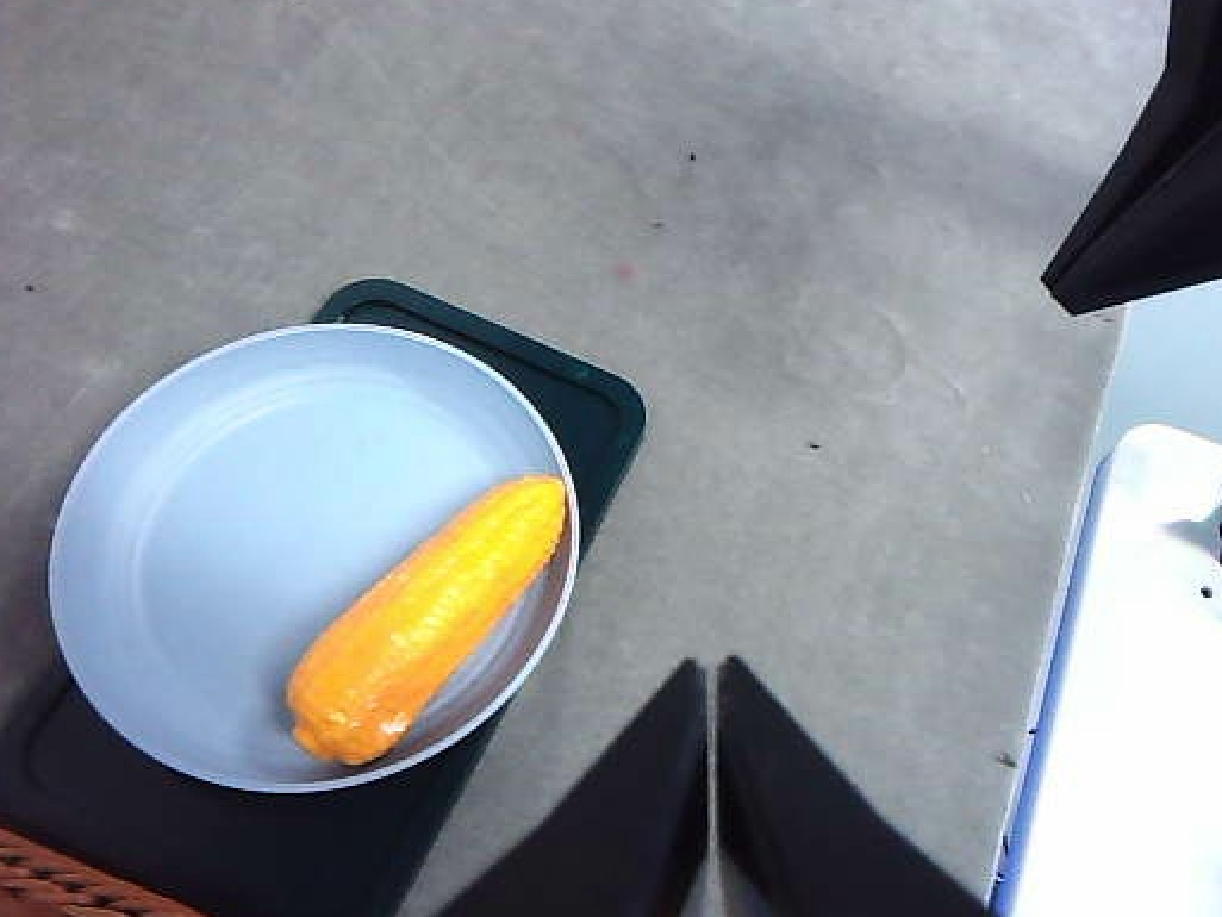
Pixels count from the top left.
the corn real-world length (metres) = 0.136
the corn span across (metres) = 0.044
